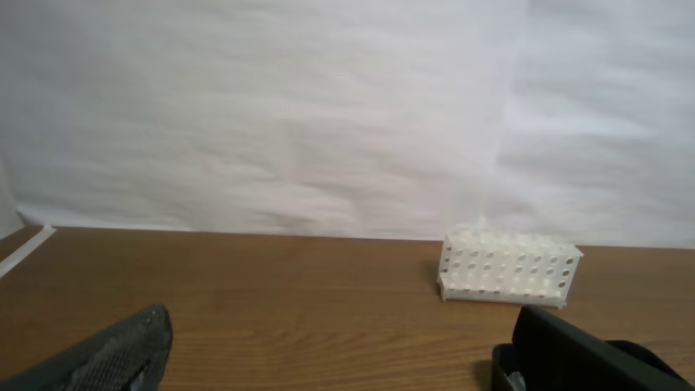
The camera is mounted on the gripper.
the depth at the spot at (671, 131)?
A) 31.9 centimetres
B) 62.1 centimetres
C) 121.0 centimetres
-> B) 62.1 centimetres
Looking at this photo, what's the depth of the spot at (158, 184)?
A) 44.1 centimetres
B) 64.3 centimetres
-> B) 64.3 centimetres
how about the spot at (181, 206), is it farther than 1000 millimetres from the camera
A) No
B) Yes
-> A) No
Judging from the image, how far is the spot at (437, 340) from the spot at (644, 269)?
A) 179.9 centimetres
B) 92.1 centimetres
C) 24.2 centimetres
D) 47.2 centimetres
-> D) 47.2 centimetres
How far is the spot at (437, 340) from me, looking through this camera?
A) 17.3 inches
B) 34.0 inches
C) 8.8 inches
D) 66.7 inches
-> A) 17.3 inches
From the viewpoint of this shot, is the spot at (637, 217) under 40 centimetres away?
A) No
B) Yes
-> A) No
